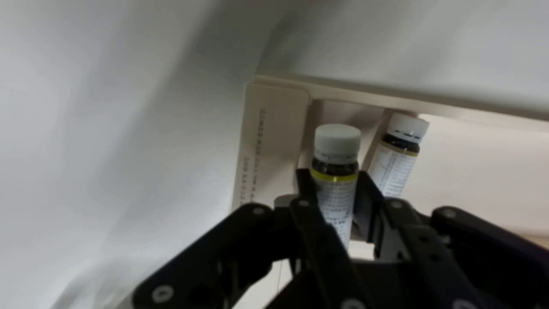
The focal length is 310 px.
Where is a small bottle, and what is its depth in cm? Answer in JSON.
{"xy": [337, 199], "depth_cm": 15.1}
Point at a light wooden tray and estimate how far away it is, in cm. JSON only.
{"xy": [486, 171], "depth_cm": 21.8}
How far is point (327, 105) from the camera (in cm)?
19.5
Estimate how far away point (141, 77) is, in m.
0.19
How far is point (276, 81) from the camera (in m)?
0.17
